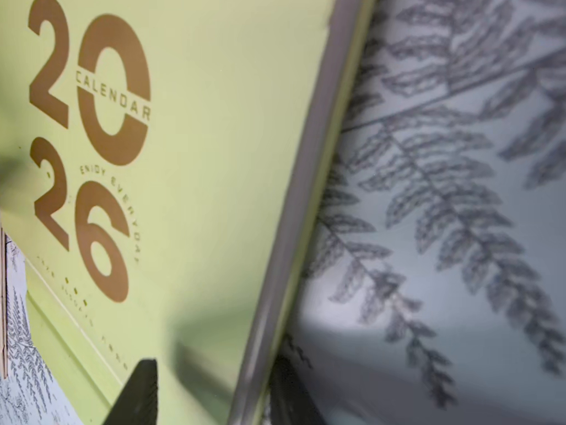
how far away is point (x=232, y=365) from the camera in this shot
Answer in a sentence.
The z-distance from the camera to point (x=232, y=365) is 9.3 cm.
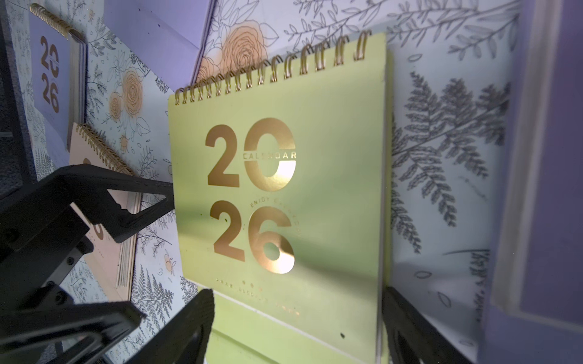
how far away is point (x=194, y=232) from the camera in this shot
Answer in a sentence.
The z-distance from the camera to point (x=194, y=232) is 15.6 cm.
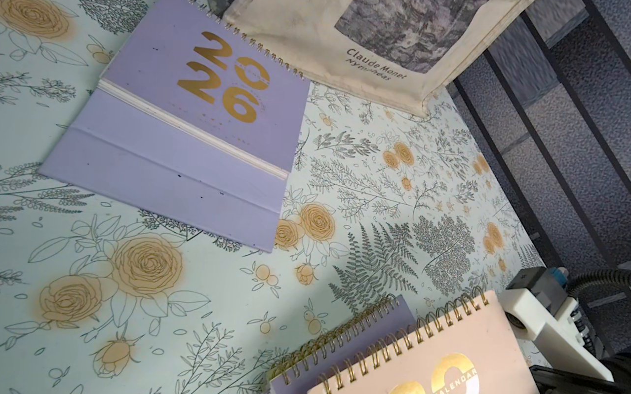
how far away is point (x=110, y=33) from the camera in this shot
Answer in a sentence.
The z-distance from the camera to point (x=110, y=33) is 32.9 cm.
